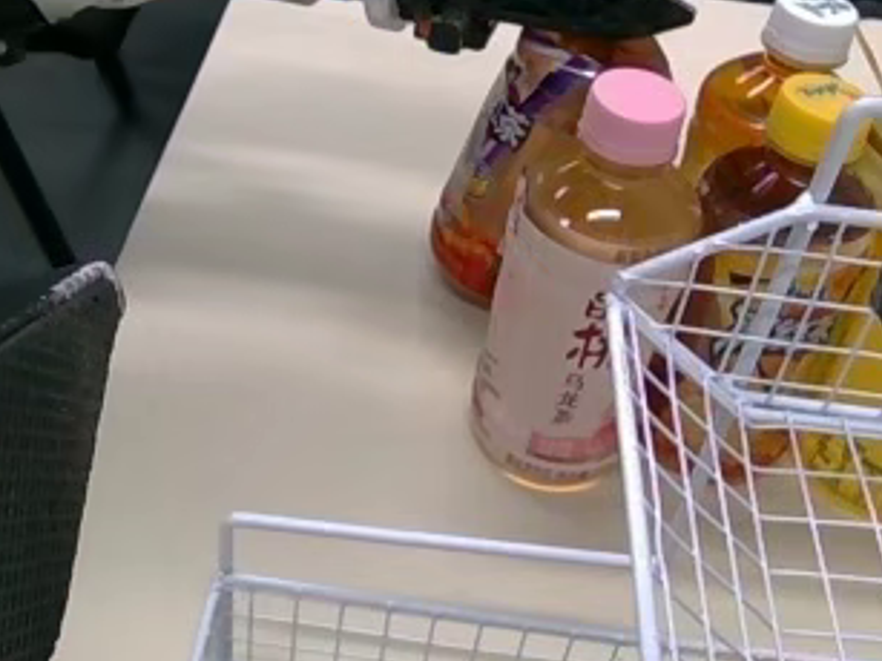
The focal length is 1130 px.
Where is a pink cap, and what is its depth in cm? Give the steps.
Position in the image: (630, 122)
Edge pixels: (586, 106), (678, 129)
Apparent span = sqrt((678 - 586)**2 + (129 - 106)**2) = 95 px
Actual span ~ 2.9 cm
Distance = focal length * actual span / apparent span = 1130 * 2.9 / 95 = 34.5 cm
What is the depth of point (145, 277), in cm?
47.9
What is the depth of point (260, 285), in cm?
48.4
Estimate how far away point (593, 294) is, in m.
0.359
